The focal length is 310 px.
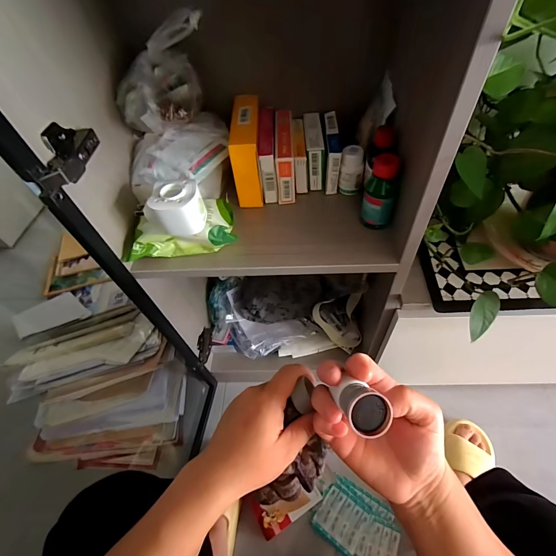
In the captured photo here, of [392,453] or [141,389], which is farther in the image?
[141,389]

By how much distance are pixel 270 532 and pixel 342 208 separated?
61.0 cm

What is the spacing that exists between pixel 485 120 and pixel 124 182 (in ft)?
1.54

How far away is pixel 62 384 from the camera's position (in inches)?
27.97

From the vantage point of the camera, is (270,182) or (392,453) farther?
(270,182)

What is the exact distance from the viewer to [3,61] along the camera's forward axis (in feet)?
0.91

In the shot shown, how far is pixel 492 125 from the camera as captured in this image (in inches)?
14.35

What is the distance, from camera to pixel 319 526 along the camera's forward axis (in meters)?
0.58

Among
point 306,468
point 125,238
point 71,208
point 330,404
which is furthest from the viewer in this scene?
point 125,238

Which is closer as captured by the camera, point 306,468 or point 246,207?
point 306,468

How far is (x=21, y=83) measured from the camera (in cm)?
29.4

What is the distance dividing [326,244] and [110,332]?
60.9cm

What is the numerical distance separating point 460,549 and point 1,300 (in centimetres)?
144.1

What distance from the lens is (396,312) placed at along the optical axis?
1.577ft

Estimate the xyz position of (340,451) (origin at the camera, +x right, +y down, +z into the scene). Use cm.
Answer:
(5.0, 13.9, 23.8)

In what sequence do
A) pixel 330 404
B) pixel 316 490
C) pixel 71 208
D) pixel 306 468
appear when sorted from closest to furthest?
pixel 330 404 < pixel 306 468 < pixel 71 208 < pixel 316 490

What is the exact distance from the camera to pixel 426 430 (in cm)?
21.2

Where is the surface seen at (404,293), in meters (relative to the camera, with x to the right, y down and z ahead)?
(0.190, 0.023, 0.447)

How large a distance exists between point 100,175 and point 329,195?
31.2 centimetres

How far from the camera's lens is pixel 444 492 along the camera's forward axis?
0.705 ft

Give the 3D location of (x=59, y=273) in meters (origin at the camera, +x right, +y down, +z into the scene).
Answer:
(-0.688, -0.010, 1.038)

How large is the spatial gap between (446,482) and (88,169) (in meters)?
0.46

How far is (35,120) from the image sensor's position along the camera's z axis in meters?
0.30
